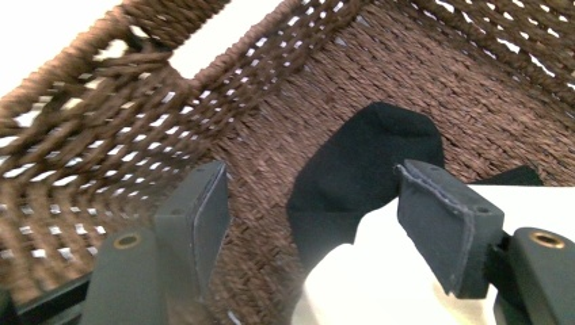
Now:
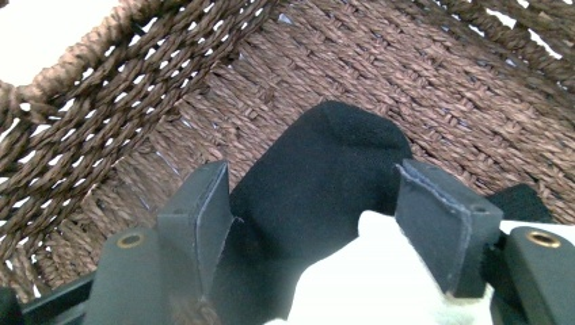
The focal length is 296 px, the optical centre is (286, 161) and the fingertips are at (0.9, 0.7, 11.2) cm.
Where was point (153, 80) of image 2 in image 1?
[252, 82]
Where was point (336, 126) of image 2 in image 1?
[384, 119]
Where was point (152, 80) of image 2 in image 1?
[251, 82]
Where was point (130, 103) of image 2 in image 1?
[235, 97]
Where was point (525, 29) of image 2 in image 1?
[527, 54]
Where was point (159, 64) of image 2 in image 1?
[258, 70]
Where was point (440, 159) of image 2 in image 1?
[461, 148]
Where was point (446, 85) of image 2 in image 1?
[466, 94]
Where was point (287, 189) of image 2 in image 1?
[337, 172]
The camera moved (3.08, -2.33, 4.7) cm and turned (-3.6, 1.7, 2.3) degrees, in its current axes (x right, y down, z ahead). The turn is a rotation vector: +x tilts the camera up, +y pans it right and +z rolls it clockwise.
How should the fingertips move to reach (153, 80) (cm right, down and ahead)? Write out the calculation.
Same point in image 1: (252, 82)
Lens distortion: small
Without the rotation = (252, 82) rotated by (3.6, -1.7, -2.3) degrees = (239, 63)
Shift in x = 239 - 153 = 86 px
Pixels from centre = 239 - 286 = -47 px
Depth = (focal length * move right - pixels from centre * move ahead) / shift = (296 * 3.08 - (-47) * 4.7) / 86 = (911.68 - (-220.9)) / 86 = 1132.58 / 86 = 13.2 cm
Right of the camera = (x - centre x) * depth / focal length = (153 - 286) * 13.2 / 296 = -5.9 cm
Down from the camera = (y - centre y) * depth / focal length = (80 - 161) * 13.2 / 296 = -3.6 cm
Offset = (right, down, depth) - fingertips = (-5.9, -3.6, 13.2) - (0.9, 0.7, 11.2) = (-6.8, -4.3, 2.0) cm
Would the fingertips close on that exact spot? no
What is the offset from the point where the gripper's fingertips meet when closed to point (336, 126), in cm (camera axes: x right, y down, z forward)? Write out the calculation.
Same point in image 1: (384, 119)
Lens distortion: small
Without the rotation = (384, 119) rotated by (3.6, -1.7, -2.3) degrees = (373, 97)
Shift in x = 373 - 336 = 37 px
Pixels from centre = 373 - 286 = 87 px
Depth = (focal length * move right - pixels from centre * move ahead) / shift = (296 * 3.08 - 87 * 4.7) / 37 = (911.68 - 408.9) / 37 = 502.78 / 37 = 13.6 cm
Right of the camera = (x - centre x) * depth / focal length = (336 - 286) * 13.6 / 296 = 2.3 cm
Down from the camera = (y - centre y) * depth / focal length = (126 - 161) * 13.6 / 296 = -1.6 cm
Offset = (right, down, depth) - fingertips = (2.3, -1.6, 13.6) - (0.9, 0.7, 11.2) = (1.4, -2.3, 2.4) cm
Would the fingertips close on that exact spot? no
